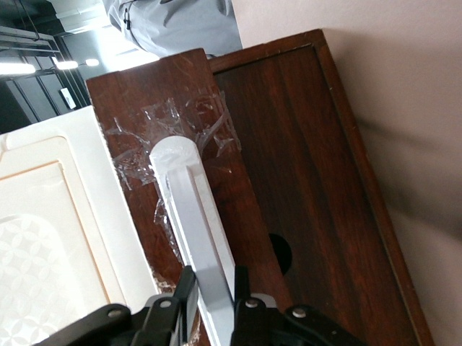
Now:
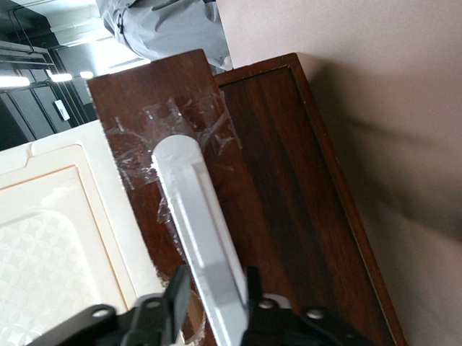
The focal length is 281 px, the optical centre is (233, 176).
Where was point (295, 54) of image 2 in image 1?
[321, 30]
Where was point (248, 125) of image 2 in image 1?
[263, 116]
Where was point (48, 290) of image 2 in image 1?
[26, 307]
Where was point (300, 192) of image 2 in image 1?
[323, 195]
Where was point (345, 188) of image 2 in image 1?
[376, 191]
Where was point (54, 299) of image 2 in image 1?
[34, 317]
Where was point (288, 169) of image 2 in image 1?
[309, 168]
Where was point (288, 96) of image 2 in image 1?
[311, 82]
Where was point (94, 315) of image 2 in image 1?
on the gripper
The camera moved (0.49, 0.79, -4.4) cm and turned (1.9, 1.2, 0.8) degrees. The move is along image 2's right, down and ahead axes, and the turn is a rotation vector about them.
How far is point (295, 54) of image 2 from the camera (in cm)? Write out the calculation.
In image 1: (321, 30)
Lens distortion: small
Corrected for the turn = (321, 30) rotated by (-1.9, -1.2, -0.8) degrees = (311, 41)
Disparity in x = 311 - 295 = 16 px
Pixels from centre = 311 - 233 = 78 px
Depth = (focal length * move right - pixels from centre * move ahead) / disparity = (281 * 0.49 - 78 * (-4.4)) / 16 = (137.69 - (-343.2)) / 16 = 480.89 / 16 = 30.1 cm
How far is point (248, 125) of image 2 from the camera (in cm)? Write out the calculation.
In image 1: (263, 116)
Lens distortion: small
Corrected for the turn = (263, 116) rotated by (-1.9, -1.2, -0.8) degrees = (256, 125)
Disparity in x = 256 - 248 = 8 px, too small to triangulate
Depth by eye: about 28.9 cm
